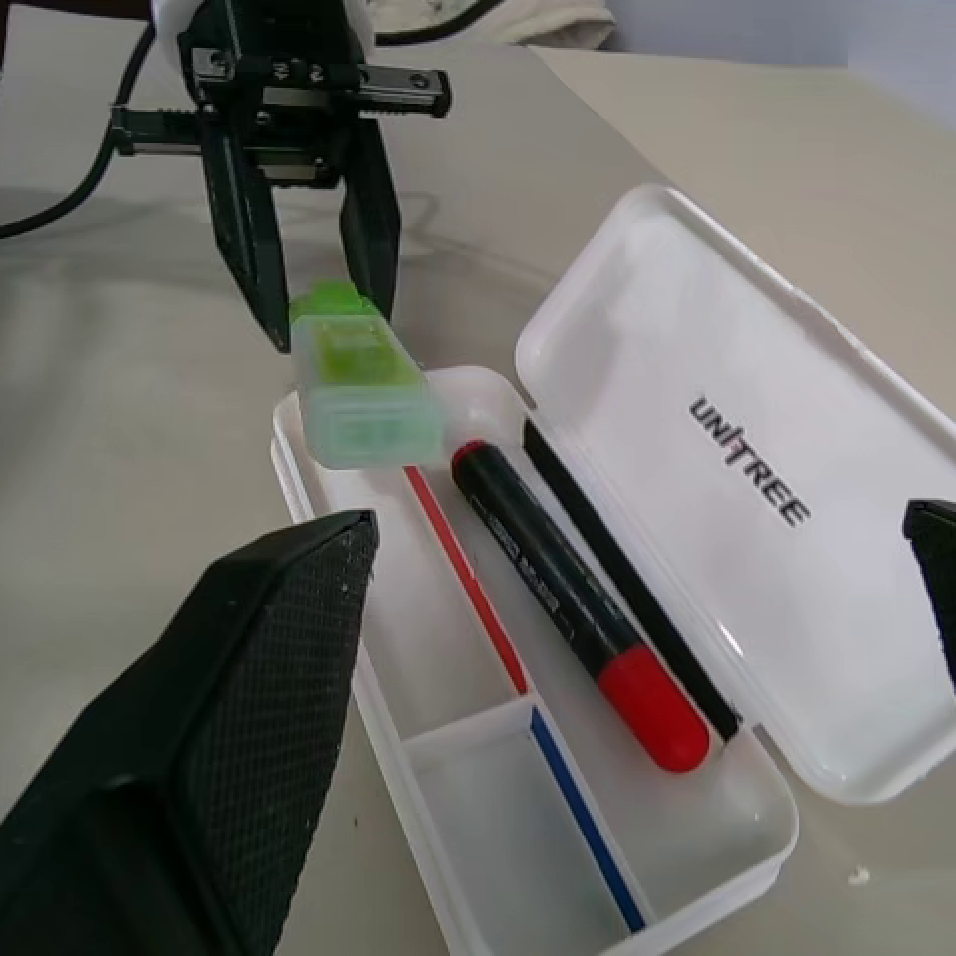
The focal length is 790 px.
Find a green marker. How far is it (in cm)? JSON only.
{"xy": [369, 413], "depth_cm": 19.5}
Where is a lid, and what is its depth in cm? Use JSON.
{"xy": [749, 453], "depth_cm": 23.3}
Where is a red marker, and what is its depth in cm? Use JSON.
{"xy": [596, 628], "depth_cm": 22.6}
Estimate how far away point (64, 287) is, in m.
0.315
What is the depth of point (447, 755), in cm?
19.7
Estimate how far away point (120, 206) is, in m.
0.363
